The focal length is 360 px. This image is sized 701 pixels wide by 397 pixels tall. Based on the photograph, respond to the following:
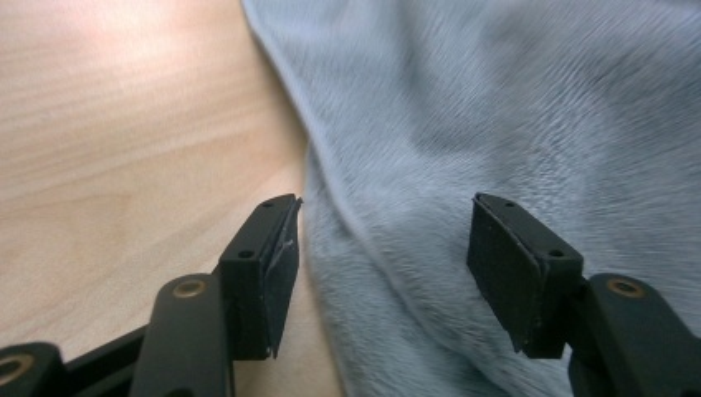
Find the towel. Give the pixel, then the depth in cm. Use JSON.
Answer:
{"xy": [496, 106], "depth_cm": 14.0}

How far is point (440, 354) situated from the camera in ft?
0.308

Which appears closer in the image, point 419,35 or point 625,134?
point 625,134

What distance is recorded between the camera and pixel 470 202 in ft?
0.396

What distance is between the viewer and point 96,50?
0.145 meters

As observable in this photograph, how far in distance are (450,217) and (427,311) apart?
0.112 ft

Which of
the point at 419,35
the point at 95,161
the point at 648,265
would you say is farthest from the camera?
the point at 419,35

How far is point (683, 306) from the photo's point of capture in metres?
0.093

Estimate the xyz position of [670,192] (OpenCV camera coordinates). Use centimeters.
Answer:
(8.8, -0.2, 9.8)

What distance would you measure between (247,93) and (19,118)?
3.09 inches

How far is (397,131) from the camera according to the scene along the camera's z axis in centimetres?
14.6

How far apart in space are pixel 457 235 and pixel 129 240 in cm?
10.3

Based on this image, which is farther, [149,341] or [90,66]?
[90,66]

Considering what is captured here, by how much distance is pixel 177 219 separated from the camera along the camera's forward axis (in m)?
0.119

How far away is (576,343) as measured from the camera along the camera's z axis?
68 mm

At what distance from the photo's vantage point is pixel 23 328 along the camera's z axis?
93 millimetres

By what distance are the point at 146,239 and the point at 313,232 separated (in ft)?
0.176

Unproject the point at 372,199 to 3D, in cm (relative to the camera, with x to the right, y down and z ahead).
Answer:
(0.7, 0.0, 12.1)
